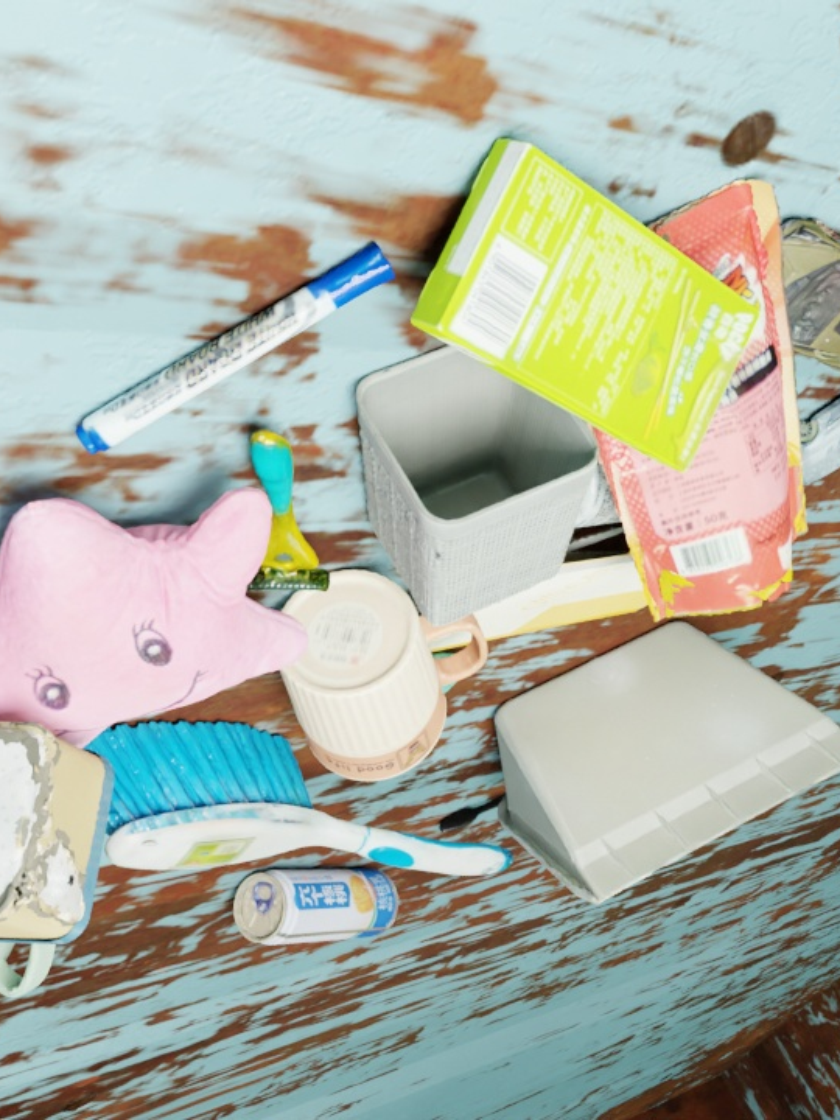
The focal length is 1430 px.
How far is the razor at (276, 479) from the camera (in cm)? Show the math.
Edges: (281, 435), (280, 590)
True size parallel to the image plane: about 7.4 cm
Size in the image = sqrt((281 - 280)^2 + (590 - 435)^2) = 155 px
Depth = focal length * true size / size in the image = 1430 * 7.4 / 155 = 68.3 cm
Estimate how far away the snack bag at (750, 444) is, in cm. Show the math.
Edges: (678, 208), (714, 614)
True size parallel to the image plane: about 20.5 cm
Size in the image = sqrt((714 - 678)^2 + (614 - 208)^2) = 408 px
Depth = focal length * true size / size in the image = 1430 * 20.5 / 408 = 71.9 cm
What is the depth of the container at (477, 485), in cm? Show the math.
Edges: (450, 346), (450, 622)
True size parallel to the image plane: about 13.5 cm
Size in the image = 622 - 346 = 276 px
Depth = focal length * true size / size in the image = 1430 * 13.5 / 276 = 69.9 cm
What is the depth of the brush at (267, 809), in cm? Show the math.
Edges: (104, 847), (511, 855)
True size parallel to the image plane: about 24.8 cm
Size in the image = sqrt((511 - 104)^2 + (855 - 847)^2) = 407 px
Depth = focal length * true size / size in the image = 1430 * 24.8 / 407 = 87.1 cm
